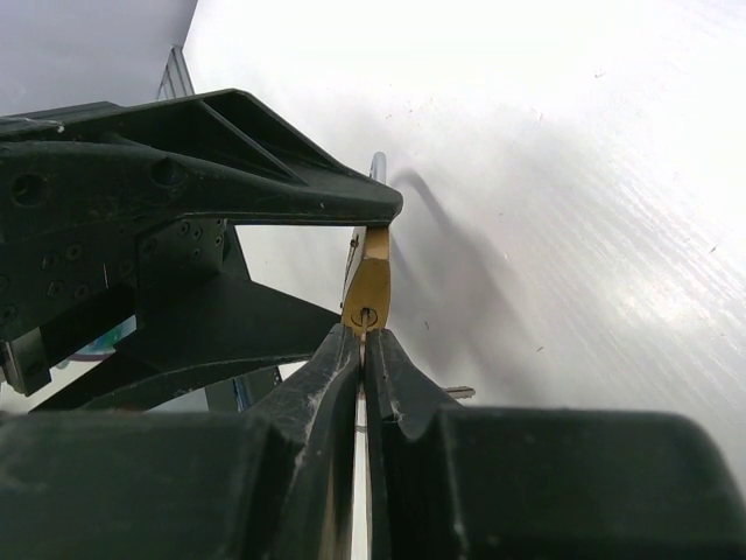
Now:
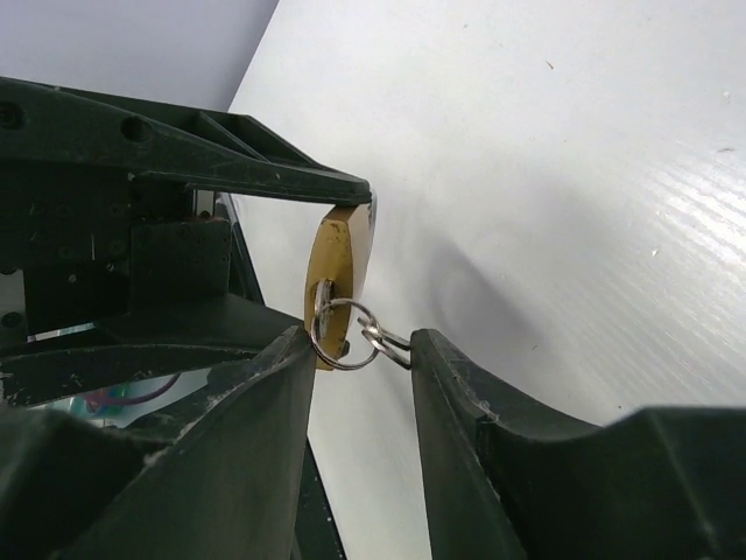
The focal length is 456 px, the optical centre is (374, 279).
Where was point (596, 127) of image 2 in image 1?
[644, 58]
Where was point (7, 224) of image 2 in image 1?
moved
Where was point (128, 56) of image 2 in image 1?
out of view
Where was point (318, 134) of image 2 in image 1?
[291, 49]
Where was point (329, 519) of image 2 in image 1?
hidden
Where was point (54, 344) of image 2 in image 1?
moved
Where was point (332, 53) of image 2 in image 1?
out of view
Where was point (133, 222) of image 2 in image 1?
moved
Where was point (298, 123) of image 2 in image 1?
[268, 32]
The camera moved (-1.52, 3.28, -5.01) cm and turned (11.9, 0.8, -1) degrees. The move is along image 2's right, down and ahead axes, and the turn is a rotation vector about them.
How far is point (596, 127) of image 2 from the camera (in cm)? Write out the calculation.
Match in image 1: (644, 58)
Lens distortion: small
Corrected for the turn = (644, 58) rotated by (-11.9, -0.8, 1) degrees = (619, 171)
Shift in y = 171 - 127 = 44 px
Pixels from centre = 171 - 279 = -108 px
Depth = (focal length * move down - pixels from centre * move ahead) / shift = (456 * 3.28 - (-108) * (-5.01)) / 44 = (1495.68 - 541.08) / 44 = 954.6 / 44 = 21.7 cm
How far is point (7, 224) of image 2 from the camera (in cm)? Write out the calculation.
Match in image 1: it moved, so can't triangulate
Depth by eye ≈ 14.0 cm
